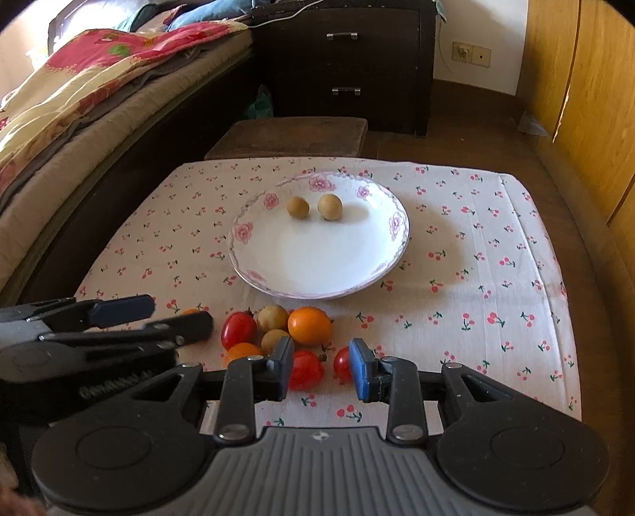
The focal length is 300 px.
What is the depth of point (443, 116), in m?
1.017
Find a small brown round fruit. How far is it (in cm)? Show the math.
Position in the image: (329, 205)
Edge pixels: (330, 193), (330, 220)
Apparent size = 220 − 193 = 27 px
Actual size ≈ 3.1 cm
Distance from the camera = focal length × actual size ÷ apparent size = 300 × 3.1 ÷ 27 = 34.4 cm
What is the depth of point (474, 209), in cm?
33.1
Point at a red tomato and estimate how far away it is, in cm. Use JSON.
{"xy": [307, 373], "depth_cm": 21.2}
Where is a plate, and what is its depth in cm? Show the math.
Position in the image: (314, 257)
Edge pixels: (228, 240), (408, 232)
Apparent size = √((408 − 228)² + (240 − 232)²) = 180 px
Actual size ≈ 18.2 cm
Distance from the camera = focal length × actual size ÷ apparent size = 300 × 18.2 ÷ 180 = 30.3 cm
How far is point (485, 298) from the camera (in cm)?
25.2
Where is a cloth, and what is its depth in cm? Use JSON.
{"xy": [475, 293], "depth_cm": 25.8}
